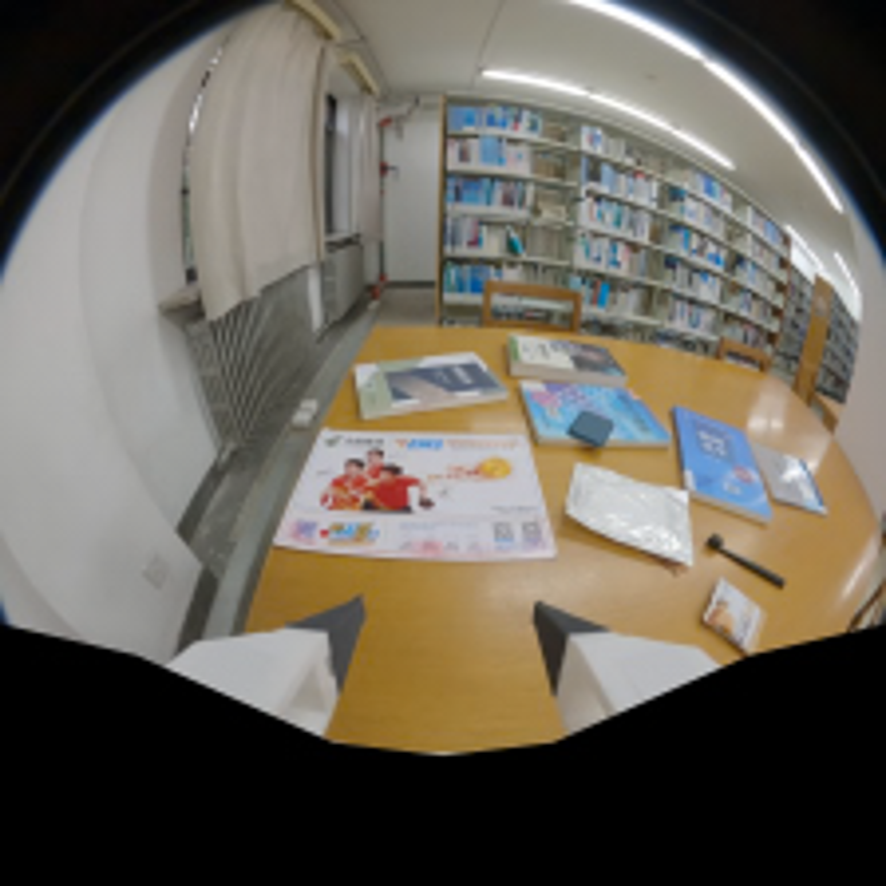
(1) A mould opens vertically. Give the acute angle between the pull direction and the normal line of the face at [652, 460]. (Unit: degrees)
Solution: About 0°
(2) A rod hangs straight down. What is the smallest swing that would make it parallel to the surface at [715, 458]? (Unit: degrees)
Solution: About 89°
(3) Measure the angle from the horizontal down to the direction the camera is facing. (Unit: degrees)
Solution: About 38°
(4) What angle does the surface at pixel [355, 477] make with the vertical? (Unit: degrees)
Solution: About 88°
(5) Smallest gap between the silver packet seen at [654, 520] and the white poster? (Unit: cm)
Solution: About 2.0 cm
